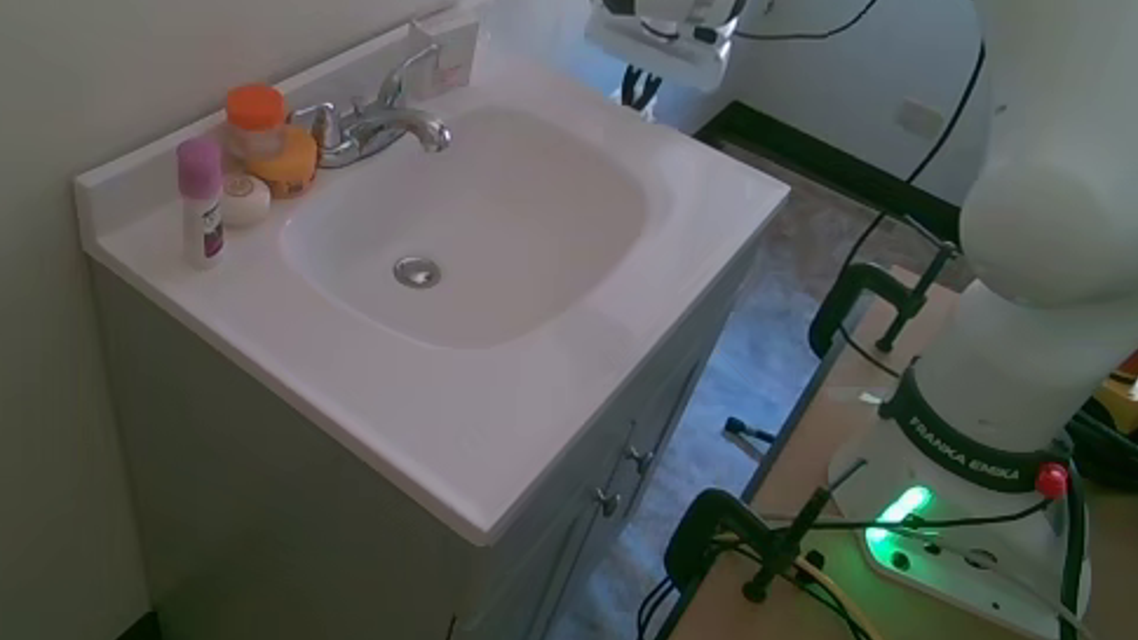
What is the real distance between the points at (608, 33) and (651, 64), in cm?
7.0
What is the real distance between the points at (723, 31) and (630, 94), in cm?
17.0
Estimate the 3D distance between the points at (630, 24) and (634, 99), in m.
0.119
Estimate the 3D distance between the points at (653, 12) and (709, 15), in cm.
6.6
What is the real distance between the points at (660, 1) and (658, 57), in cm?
19.4
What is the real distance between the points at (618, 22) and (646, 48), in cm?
5.1
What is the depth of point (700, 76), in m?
1.226
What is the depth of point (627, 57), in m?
1.259
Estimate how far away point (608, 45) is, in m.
1.261
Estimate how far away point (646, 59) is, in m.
1.248
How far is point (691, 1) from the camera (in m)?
1.051
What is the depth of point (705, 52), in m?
1.203
